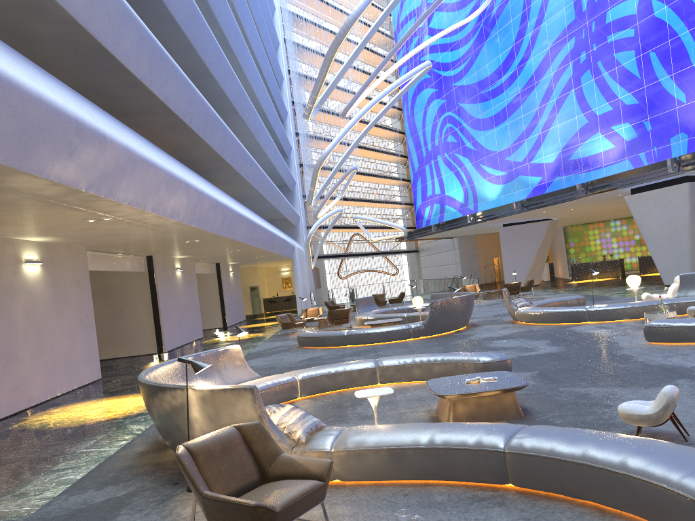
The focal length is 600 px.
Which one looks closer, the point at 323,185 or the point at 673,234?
the point at 673,234

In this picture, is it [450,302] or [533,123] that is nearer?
[450,302]

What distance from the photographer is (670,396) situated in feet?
18.1

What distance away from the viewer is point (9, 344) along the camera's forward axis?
38.2 ft

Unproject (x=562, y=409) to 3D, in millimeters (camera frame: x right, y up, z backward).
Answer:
(2561, -1531, -7170)

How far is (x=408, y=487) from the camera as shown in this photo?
17.0 ft

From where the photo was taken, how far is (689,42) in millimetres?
21874

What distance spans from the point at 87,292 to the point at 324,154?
15770 mm

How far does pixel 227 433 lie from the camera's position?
481cm

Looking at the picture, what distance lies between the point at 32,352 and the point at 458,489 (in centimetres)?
1053

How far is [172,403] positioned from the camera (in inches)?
239

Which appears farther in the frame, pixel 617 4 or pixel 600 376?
pixel 617 4

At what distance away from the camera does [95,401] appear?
1202cm

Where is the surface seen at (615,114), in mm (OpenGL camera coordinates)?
(11468, 7127, -25700)

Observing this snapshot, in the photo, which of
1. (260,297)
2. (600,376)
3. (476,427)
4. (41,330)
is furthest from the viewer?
(260,297)

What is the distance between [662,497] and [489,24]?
3479cm

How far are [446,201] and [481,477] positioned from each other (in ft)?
123

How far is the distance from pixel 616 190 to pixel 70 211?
2280 cm

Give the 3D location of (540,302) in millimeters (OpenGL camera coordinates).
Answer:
(6028, -661, -18779)

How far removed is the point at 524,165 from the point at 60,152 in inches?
1128

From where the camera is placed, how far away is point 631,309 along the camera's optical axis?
14.7 metres

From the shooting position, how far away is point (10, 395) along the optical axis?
1148cm

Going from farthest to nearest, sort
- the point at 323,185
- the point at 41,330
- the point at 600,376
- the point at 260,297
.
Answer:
the point at 260,297
the point at 323,185
the point at 41,330
the point at 600,376
